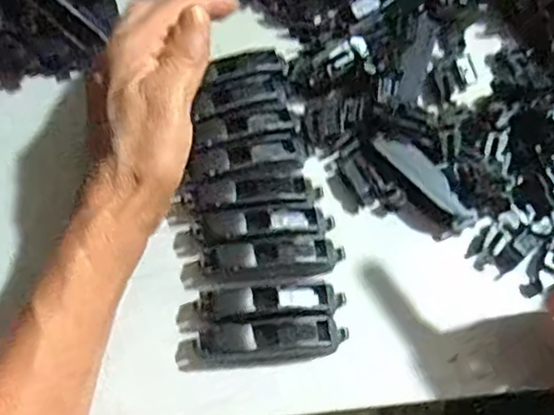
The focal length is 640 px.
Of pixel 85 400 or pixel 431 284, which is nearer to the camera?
pixel 85 400

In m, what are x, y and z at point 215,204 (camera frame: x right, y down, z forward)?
(-0.033, -0.002, 0.343)

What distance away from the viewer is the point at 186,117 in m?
0.297

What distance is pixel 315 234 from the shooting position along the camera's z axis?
342 millimetres

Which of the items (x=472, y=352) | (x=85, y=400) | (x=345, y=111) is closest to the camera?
(x=85, y=400)

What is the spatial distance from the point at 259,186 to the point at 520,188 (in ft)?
0.469

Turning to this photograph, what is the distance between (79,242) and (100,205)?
0.74 inches

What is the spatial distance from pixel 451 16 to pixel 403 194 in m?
0.129

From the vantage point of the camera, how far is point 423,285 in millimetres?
350

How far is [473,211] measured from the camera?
347mm

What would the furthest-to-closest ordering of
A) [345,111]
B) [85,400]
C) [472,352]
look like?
[345,111] → [472,352] → [85,400]

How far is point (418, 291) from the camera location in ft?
1.145

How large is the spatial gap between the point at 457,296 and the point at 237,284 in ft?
0.388

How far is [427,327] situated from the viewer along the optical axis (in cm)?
34.1

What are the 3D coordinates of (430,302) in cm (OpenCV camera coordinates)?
(8.2, 5.1, 34.6)

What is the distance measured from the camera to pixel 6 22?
1.187 ft

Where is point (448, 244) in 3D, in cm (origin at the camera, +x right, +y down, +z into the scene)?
(9.3, 2.0, 35.6)

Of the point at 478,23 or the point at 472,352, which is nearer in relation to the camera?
the point at 472,352

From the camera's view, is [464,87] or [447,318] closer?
[447,318]

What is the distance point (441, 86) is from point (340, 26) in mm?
72

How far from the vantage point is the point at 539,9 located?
1.296 feet

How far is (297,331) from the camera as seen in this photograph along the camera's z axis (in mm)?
323

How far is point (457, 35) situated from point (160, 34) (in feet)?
0.637
